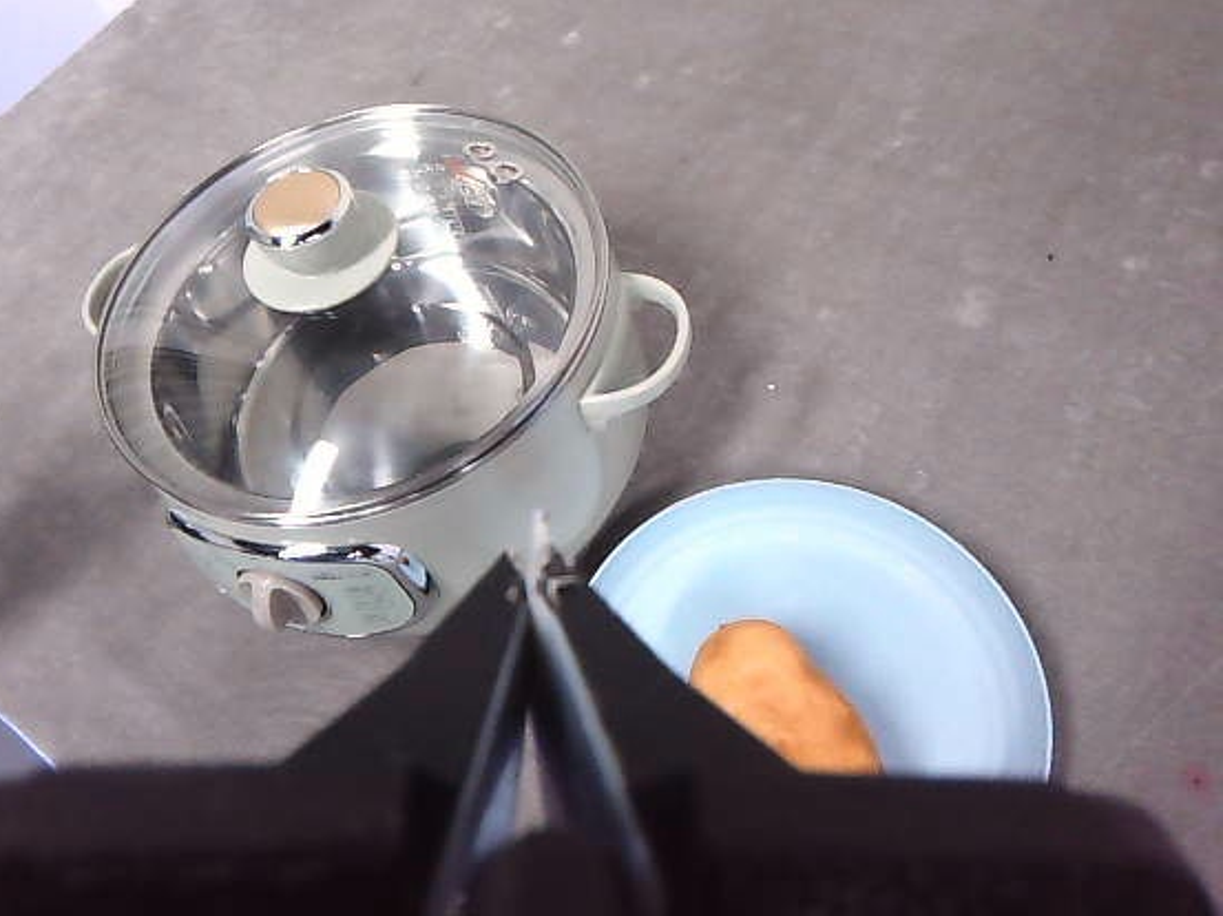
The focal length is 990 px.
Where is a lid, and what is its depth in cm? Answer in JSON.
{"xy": [346, 386], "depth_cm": 57.3}
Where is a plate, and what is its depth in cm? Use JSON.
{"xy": [901, 616], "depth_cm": 44.6}
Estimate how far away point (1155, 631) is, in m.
0.426
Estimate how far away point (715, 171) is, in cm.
63.6
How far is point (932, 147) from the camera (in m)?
0.607
